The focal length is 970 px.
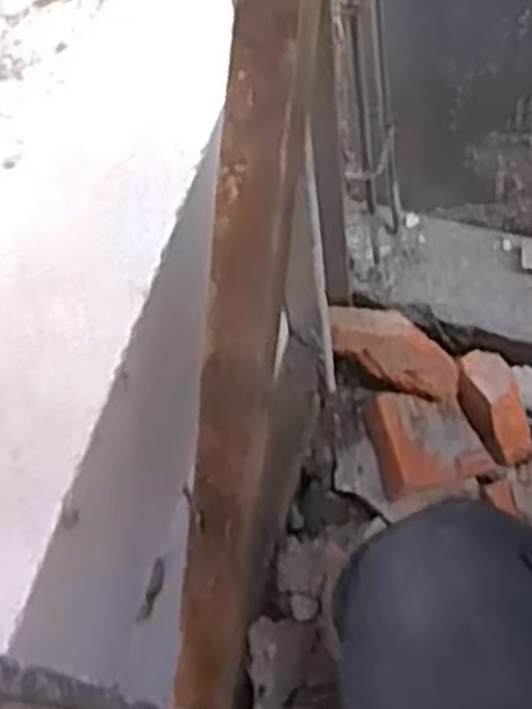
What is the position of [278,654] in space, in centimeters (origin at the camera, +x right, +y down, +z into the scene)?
(1.4, 28.4, 96.7)

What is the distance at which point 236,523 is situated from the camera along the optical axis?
1.713ft

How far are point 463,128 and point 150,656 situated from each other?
52.2 centimetres

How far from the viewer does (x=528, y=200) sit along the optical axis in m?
0.95

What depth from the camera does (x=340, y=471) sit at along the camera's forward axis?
1033mm

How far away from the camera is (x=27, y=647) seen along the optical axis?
1.526 feet

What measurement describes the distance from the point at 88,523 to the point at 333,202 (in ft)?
1.26

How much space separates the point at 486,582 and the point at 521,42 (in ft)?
1.35

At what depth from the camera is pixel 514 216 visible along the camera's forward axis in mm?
983

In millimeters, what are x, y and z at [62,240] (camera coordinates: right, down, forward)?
(-112, -64, 535)

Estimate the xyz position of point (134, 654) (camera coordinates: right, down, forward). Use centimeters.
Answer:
(-8.6, 19.5, 67.0)

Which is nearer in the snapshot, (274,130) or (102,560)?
(274,130)

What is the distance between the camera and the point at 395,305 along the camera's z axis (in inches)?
39.69

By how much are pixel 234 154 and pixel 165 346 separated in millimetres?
158

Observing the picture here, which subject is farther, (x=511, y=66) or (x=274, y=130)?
(x=511, y=66)

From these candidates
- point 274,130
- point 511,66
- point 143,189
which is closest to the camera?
point 274,130

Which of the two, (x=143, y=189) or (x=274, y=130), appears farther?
(x=143, y=189)

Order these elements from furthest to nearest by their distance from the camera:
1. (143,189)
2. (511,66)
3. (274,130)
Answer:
(511,66), (143,189), (274,130)

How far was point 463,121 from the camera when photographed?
864mm

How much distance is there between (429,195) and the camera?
1.02 m

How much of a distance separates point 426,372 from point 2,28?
1.13m

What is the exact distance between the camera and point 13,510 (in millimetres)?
482

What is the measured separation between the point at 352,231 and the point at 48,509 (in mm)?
602
